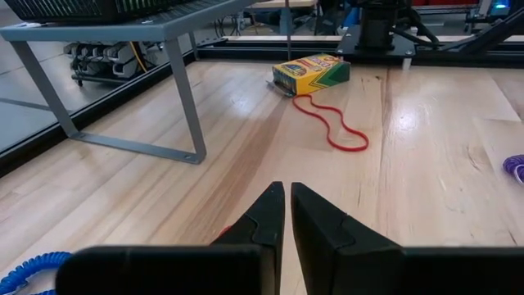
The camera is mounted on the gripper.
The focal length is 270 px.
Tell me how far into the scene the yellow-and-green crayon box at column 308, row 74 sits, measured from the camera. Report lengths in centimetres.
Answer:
38.3cm
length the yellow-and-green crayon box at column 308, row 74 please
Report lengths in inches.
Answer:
4.6in
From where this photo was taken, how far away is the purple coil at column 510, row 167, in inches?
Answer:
8.9in
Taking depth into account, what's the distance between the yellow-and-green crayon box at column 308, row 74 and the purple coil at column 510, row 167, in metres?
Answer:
0.249m
